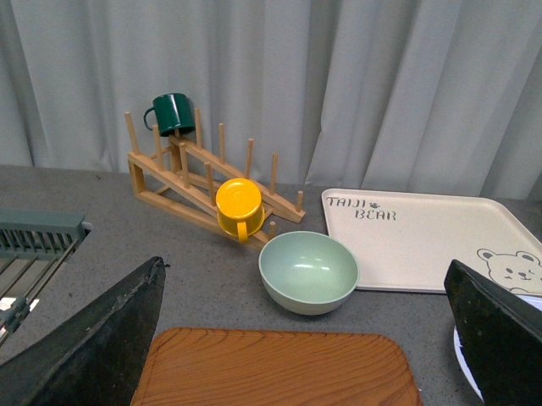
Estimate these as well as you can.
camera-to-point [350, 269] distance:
474 mm
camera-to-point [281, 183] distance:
748 mm
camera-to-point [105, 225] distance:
599 mm
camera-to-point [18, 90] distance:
667 mm
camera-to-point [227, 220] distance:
497 mm
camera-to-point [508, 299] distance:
79 mm
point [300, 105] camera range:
649 mm
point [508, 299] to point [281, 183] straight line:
675 mm
